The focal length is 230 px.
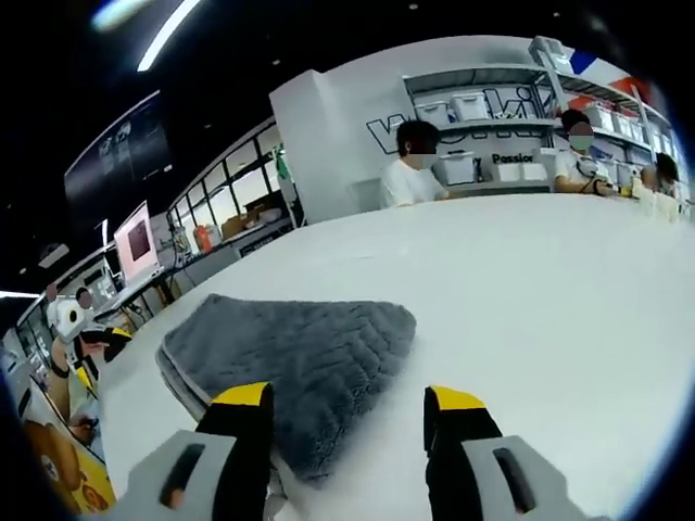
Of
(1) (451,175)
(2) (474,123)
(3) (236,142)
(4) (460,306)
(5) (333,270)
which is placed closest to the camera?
(4) (460,306)

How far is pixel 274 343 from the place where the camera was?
205mm

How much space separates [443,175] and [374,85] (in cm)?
140.7

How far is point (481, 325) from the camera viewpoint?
195mm

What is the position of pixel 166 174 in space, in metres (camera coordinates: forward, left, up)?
(3.149, 3.663, 2.099)

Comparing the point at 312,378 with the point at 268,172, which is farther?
the point at 268,172

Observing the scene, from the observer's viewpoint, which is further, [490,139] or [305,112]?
[305,112]

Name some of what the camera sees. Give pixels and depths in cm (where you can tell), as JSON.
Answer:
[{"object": "towel", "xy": [299, 353], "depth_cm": 17.9}, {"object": "screen", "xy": [136, 244]}]

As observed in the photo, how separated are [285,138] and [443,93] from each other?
1.950 m

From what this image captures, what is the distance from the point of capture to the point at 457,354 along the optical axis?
0.574ft

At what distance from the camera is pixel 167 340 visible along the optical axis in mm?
268

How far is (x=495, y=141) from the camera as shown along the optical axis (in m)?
1.749

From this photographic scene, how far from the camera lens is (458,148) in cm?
196.0

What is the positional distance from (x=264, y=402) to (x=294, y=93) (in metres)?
3.105

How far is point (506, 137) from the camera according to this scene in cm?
166.2

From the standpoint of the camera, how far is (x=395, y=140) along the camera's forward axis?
7.224 feet

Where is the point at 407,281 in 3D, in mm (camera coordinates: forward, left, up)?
(322, -84, -5)

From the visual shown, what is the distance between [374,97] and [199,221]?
16.222 feet
